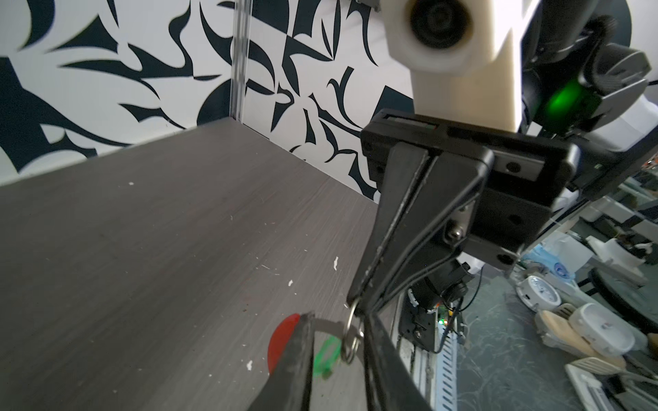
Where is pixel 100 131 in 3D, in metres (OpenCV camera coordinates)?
(-0.534, -0.137, 0.517)

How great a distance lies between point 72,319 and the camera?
303mm

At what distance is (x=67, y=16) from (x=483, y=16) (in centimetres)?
66.3

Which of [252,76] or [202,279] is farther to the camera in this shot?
[252,76]

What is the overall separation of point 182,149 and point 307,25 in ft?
1.54

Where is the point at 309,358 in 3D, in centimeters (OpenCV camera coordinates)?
(-0.9, 4.9, 7.5)

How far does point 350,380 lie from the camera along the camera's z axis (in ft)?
1.17

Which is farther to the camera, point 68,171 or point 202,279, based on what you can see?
point 68,171

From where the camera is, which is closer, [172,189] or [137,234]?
[137,234]

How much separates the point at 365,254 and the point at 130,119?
72.0 centimetres

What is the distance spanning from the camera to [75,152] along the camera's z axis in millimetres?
493

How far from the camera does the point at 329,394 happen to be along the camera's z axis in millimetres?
336

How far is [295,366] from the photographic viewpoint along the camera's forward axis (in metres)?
0.07

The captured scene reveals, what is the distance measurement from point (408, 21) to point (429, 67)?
0.02 m

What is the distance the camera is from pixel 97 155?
52.8cm

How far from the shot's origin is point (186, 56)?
614 mm

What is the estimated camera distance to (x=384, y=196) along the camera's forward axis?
114 millimetres

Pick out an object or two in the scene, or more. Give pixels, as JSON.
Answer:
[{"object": "keyring", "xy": [351, 338]}]
